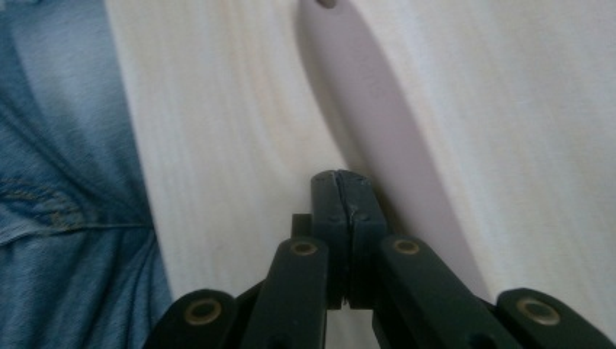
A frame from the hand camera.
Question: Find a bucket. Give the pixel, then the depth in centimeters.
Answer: This photo doesn't show any bucket.

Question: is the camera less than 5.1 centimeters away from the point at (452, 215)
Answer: nope

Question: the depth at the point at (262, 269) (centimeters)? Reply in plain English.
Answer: The estimated depth of the point at (262, 269) from the camera is 11.5 centimeters.

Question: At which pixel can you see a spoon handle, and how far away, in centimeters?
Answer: (378, 102), 11.8 centimeters

